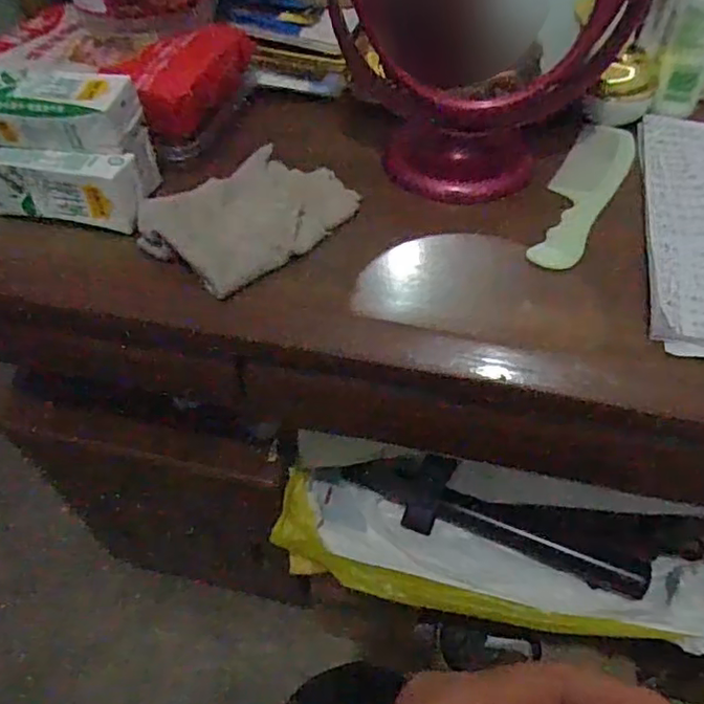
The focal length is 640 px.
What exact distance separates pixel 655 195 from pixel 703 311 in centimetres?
13.1

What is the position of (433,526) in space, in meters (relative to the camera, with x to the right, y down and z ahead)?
(0.084, 0.180, 0.644)

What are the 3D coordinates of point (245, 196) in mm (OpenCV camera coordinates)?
(-78, -114, 474)

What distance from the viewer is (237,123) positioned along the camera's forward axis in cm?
58.5

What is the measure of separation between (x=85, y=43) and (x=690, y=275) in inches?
20.71

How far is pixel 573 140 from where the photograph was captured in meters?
0.566

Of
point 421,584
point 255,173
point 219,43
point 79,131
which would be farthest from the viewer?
point 421,584

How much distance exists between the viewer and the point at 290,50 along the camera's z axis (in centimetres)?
61.8

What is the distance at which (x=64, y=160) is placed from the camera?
1.486 feet

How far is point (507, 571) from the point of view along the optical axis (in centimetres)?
62.6

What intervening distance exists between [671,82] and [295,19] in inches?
13.67

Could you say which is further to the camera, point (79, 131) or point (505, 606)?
point (505, 606)

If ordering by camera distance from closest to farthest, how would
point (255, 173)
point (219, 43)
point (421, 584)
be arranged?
point (255, 173), point (219, 43), point (421, 584)

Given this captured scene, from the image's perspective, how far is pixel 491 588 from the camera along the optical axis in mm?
625

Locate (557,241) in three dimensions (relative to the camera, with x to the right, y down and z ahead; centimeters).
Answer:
(15.1, -8.1, 46.9)

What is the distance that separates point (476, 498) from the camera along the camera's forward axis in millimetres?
645

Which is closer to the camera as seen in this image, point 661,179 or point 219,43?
point 661,179

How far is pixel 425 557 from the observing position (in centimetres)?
63.9

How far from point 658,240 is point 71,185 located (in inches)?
16.65

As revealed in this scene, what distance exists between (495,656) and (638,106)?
0.672 m

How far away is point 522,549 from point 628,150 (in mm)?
385

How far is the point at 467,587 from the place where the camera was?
0.630 meters

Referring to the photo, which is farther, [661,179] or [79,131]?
[661,179]
